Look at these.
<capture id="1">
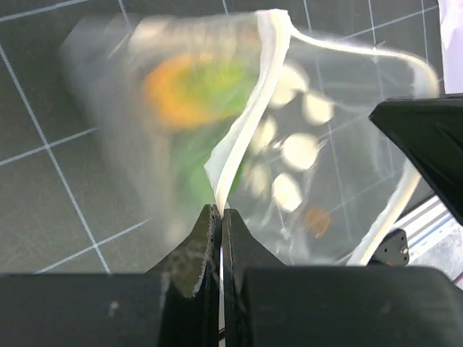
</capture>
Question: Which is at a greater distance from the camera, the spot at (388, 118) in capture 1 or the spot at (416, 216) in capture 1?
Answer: The spot at (416, 216) in capture 1 lies farther out.

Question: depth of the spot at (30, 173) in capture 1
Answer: Maybe 0.311 m.

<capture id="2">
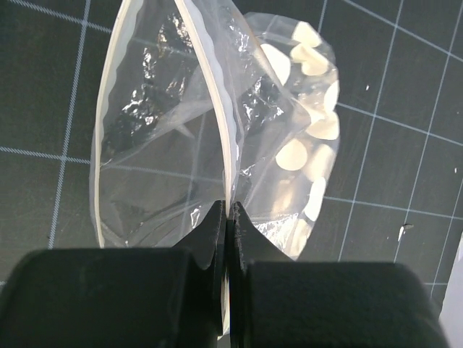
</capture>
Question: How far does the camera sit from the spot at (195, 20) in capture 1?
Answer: I'd estimate 0.352 m.

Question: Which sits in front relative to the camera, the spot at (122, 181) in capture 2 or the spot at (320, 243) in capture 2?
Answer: The spot at (122, 181) in capture 2 is closest.

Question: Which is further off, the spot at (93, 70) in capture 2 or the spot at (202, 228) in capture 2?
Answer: The more distant is the spot at (93, 70) in capture 2.

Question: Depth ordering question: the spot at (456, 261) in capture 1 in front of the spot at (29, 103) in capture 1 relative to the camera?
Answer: Nope.

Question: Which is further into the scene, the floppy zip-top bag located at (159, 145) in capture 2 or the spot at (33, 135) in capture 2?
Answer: Looks like the floppy zip-top bag located at (159, 145) in capture 2.

